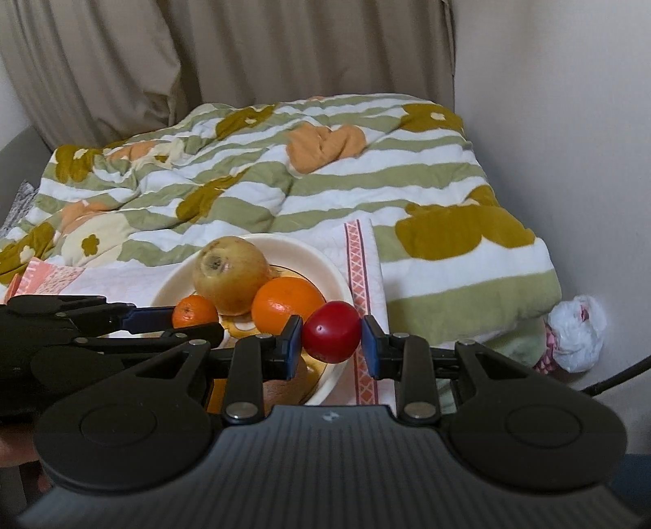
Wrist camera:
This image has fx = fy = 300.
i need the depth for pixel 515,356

Its depth is about 44.4 cm.

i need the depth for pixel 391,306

Its depth is about 40.9 cm.

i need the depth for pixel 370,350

Its depth is about 11.2 cm.

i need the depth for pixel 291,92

Its depth is about 120.4 cm.

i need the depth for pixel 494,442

Its depth is about 4.2 cm.

